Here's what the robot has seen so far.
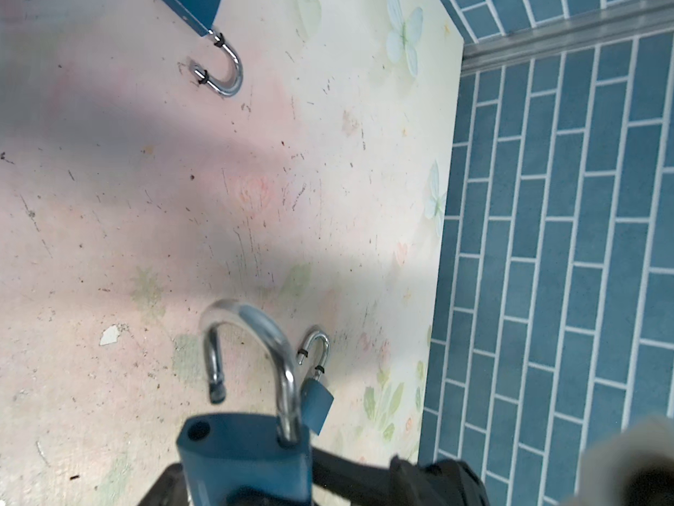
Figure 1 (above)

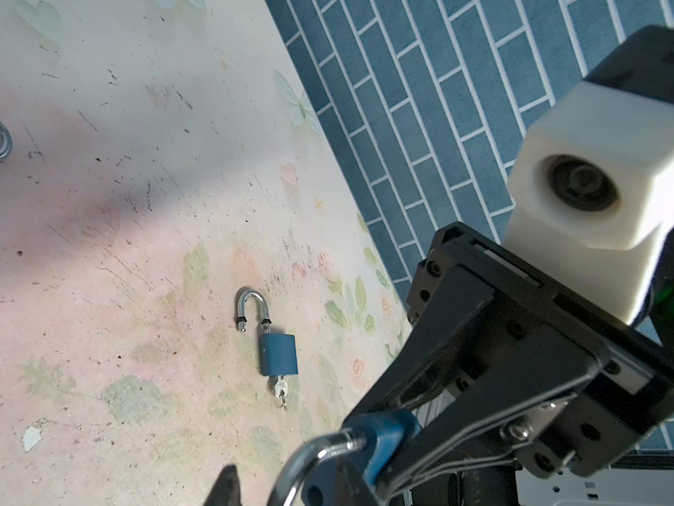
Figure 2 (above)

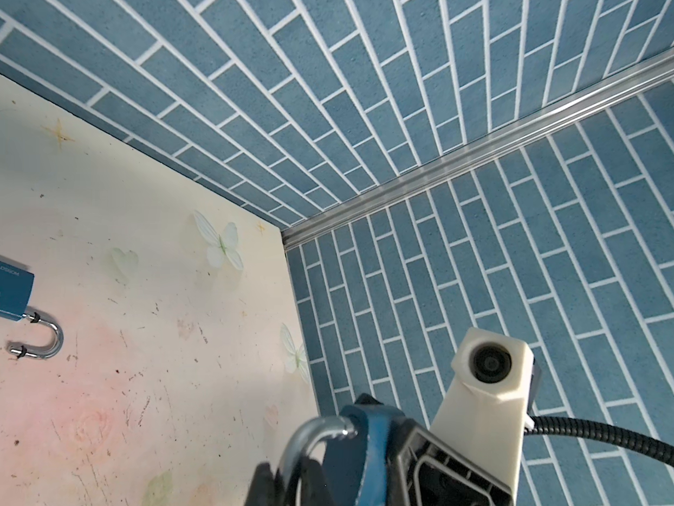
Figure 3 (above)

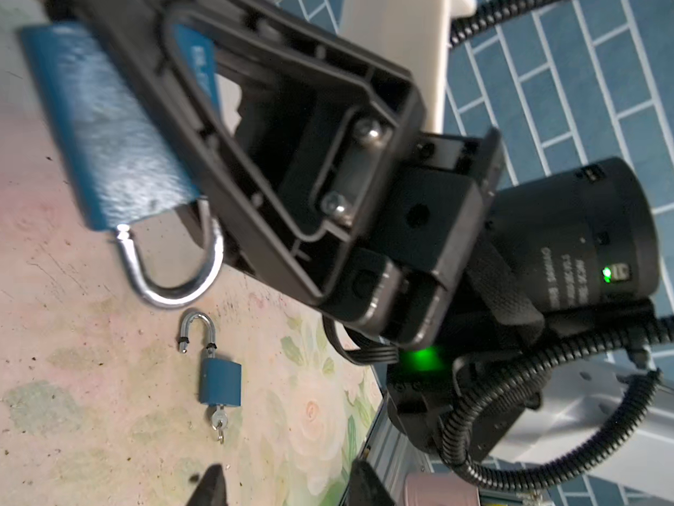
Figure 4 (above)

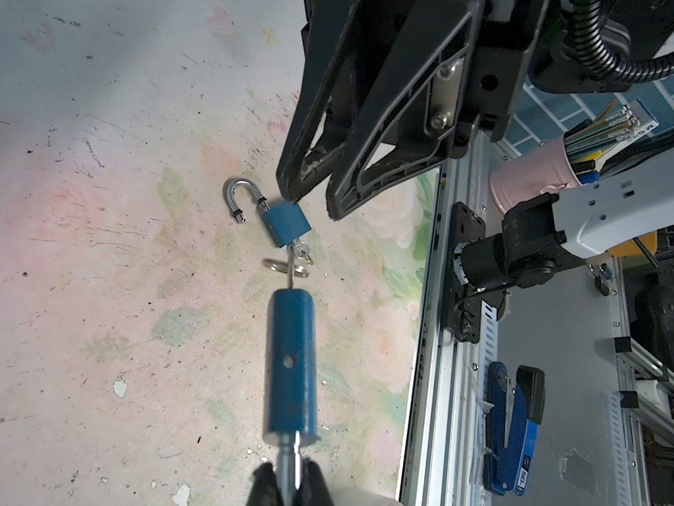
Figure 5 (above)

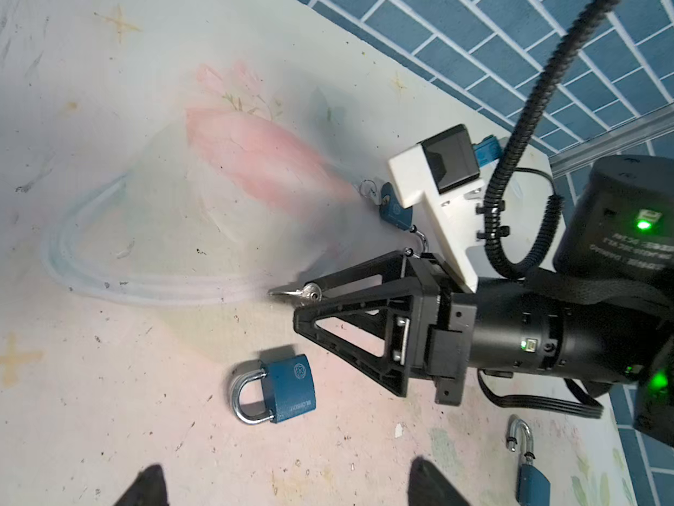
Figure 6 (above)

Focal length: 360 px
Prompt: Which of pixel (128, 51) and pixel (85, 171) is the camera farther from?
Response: That's pixel (128, 51).

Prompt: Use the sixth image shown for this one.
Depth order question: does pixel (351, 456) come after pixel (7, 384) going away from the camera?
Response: Yes

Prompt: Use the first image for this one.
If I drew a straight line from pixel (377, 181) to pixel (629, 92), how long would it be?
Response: Estimated: 40.8 centimetres.

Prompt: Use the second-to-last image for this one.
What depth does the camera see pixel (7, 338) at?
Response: Pixel (7, 338) sits about 22.5 centimetres away.

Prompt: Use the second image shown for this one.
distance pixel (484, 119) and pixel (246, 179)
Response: I get 39.0 centimetres.

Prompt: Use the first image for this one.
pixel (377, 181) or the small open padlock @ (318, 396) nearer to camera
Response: It's the small open padlock @ (318, 396).

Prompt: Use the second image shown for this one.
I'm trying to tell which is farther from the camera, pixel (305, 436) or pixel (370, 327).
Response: Pixel (370, 327), by depth.

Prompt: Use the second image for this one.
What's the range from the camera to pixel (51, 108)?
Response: 25.0 centimetres from the camera.

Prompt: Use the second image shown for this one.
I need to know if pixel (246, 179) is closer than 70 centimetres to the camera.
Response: Yes

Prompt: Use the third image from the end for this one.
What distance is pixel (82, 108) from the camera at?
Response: About 5.9 centimetres.

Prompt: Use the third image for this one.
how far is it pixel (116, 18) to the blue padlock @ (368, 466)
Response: They're about 38.0 centimetres apart.

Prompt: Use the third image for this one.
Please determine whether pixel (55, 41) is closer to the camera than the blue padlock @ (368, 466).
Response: No

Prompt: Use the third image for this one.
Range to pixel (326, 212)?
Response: The camera is 75.8 centimetres from pixel (326, 212).

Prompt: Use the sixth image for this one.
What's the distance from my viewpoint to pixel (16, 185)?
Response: 17.8 centimetres.

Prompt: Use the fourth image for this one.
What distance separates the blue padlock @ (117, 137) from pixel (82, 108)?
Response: Just about 0.7 centimetres.

